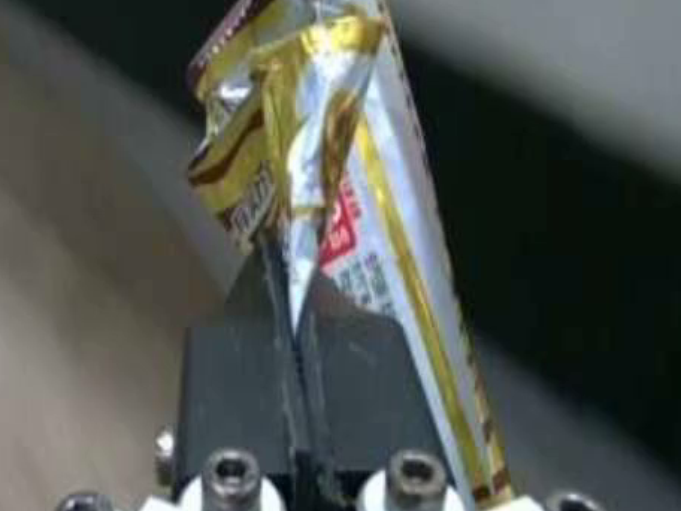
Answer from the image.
Query: Looking at this photo, what's the depth of point column 568, row 105?
Result: Roughly 0.25 m.
Query: Estimate how far point column 444, row 75 lies from point column 568, row 105 in the physical scene.
Result: Roughly 0.05 m.
Query: Are the camera and point column 617, row 144 separated by more than 0.1 m? Yes or no?
Result: Yes.
Query: From the camera, how far is point column 589, row 11?
Result: Roughly 0.23 m.
Query: the depth at point column 444, row 75?
Result: Roughly 0.29 m.
